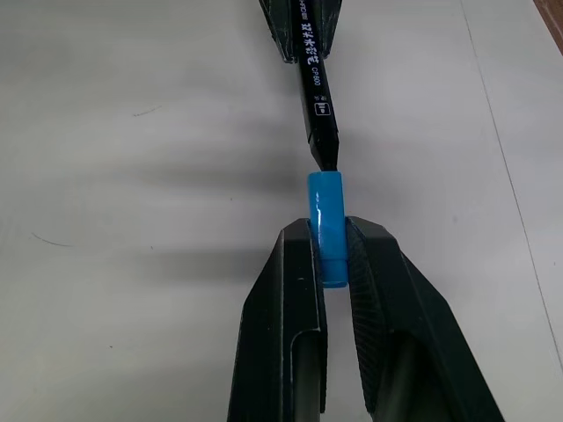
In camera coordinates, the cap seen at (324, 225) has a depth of 3.8 in.
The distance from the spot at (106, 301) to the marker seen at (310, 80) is 4.7 in.
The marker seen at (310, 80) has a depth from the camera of 5.4 in.
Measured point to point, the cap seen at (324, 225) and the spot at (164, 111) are 4.5 in apart.
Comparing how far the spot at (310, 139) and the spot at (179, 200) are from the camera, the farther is the spot at (179, 200).
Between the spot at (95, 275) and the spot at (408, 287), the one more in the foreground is the spot at (408, 287).
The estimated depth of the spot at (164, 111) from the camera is 6.7 in.
